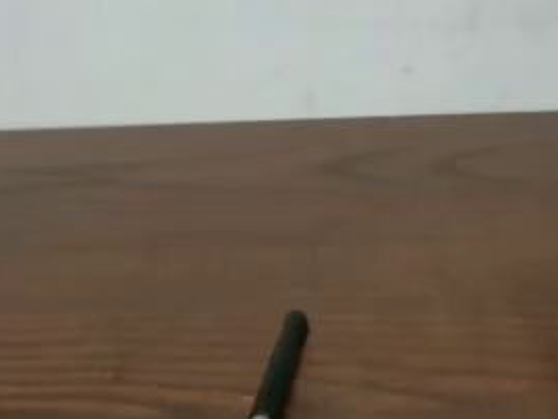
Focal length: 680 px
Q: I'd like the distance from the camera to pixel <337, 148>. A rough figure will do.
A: 0.57 m
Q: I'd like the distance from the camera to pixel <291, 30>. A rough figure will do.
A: 0.57 m
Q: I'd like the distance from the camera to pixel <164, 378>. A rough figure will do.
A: 0.36 m
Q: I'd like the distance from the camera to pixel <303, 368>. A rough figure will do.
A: 0.35 m
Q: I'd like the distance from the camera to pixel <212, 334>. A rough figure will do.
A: 0.39 m
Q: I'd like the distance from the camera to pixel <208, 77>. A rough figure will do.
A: 0.61 m
